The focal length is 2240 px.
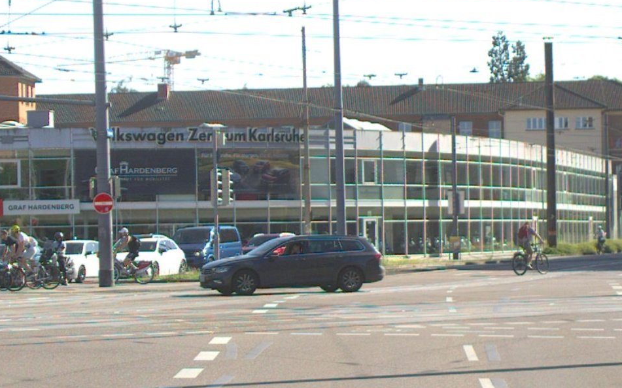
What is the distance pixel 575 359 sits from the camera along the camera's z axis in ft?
91.6

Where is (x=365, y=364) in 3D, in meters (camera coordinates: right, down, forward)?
(0.66, 2.06, 27.17)

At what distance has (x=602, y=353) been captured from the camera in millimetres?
29079

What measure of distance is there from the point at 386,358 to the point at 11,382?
5.52m

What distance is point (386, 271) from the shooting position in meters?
57.0

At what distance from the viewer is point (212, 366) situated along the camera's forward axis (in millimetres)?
26802

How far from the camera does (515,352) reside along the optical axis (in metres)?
29.2

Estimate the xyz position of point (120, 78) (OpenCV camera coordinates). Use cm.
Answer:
(-553, -334, 6510)

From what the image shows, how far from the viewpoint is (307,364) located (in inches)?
1072

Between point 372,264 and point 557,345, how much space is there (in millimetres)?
26416

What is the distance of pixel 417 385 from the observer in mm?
23834

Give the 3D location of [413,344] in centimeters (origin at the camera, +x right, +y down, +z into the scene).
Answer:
(140, 205, 3074)

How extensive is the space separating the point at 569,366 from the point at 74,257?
37911mm

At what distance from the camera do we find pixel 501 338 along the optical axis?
32.1 m

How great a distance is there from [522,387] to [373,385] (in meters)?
1.58

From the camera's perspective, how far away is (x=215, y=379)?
80.6 ft
